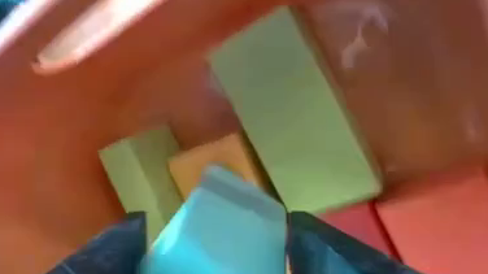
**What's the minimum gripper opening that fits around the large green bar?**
28 mm

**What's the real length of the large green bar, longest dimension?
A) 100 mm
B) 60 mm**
B) 60 mm

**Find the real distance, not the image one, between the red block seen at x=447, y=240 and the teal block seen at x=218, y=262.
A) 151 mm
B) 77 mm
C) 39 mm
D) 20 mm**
B) 77 mm

